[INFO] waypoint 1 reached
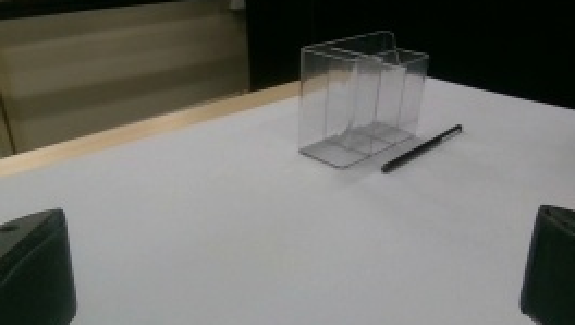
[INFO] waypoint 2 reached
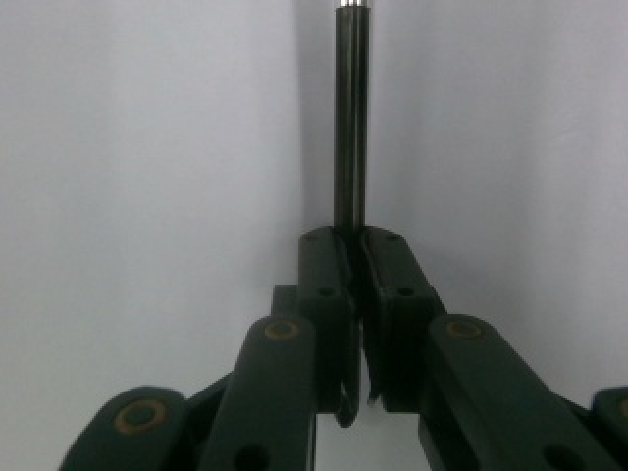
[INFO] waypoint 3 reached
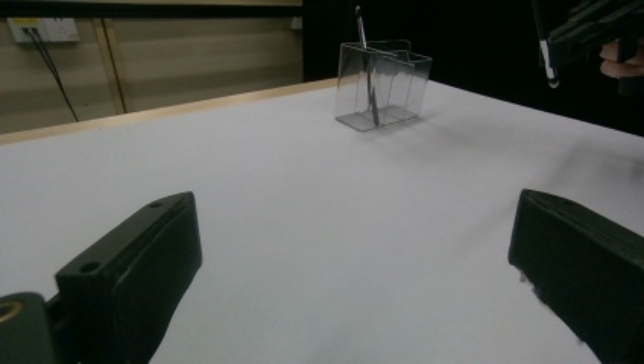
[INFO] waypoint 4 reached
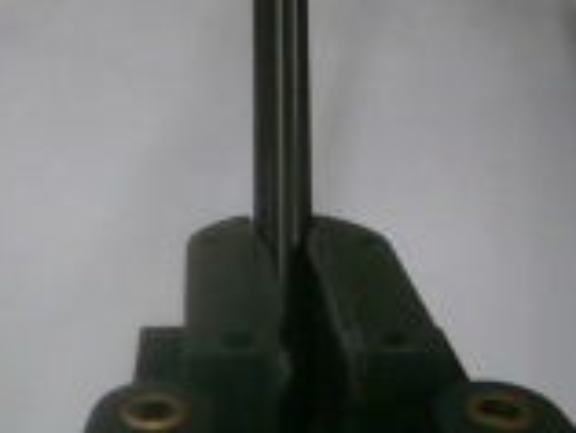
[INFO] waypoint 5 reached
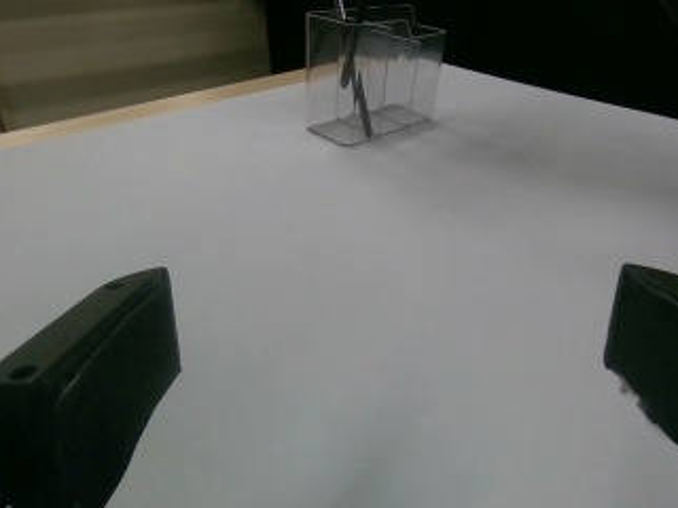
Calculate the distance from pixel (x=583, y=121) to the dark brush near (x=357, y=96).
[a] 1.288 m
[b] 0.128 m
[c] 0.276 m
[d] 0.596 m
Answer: c
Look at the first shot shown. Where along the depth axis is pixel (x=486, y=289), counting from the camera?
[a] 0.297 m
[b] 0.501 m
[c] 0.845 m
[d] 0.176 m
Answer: a
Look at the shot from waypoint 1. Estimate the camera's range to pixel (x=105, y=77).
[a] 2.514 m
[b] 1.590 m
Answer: b
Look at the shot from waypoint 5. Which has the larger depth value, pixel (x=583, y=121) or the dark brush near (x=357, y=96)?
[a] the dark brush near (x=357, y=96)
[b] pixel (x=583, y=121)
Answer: b
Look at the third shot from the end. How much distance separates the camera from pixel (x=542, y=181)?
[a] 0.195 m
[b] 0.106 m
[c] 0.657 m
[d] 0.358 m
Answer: d
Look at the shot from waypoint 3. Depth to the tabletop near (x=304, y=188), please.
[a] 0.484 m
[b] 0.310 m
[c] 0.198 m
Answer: b
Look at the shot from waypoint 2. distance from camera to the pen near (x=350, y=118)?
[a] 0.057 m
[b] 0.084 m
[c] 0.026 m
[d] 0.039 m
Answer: b
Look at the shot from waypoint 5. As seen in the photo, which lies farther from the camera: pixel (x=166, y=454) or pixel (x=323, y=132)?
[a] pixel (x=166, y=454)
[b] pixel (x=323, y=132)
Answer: b
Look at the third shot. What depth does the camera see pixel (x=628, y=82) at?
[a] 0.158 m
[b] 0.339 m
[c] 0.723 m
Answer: b
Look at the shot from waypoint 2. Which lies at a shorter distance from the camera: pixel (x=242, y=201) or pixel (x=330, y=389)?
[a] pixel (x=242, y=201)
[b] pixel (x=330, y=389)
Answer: b
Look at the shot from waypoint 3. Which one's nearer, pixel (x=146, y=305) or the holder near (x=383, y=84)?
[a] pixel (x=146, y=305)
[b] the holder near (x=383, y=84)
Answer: a
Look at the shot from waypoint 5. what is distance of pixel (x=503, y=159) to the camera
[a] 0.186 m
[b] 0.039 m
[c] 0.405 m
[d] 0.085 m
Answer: c
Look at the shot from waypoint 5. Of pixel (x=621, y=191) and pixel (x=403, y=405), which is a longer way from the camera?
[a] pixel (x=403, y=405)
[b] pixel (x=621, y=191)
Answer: b
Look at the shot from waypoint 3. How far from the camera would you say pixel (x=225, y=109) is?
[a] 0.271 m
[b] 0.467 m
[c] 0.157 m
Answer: b
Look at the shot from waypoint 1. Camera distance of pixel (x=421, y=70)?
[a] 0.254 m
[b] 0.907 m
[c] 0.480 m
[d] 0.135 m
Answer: c
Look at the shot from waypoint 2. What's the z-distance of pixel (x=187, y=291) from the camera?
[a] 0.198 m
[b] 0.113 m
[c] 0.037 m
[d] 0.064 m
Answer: b
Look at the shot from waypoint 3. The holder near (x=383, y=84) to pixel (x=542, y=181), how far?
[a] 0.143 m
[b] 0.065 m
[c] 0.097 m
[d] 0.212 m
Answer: d
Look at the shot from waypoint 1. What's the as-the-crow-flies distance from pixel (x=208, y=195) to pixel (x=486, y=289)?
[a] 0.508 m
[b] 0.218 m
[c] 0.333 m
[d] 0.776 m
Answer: b
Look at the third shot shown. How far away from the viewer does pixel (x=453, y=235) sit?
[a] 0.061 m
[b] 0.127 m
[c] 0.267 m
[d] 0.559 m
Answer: c
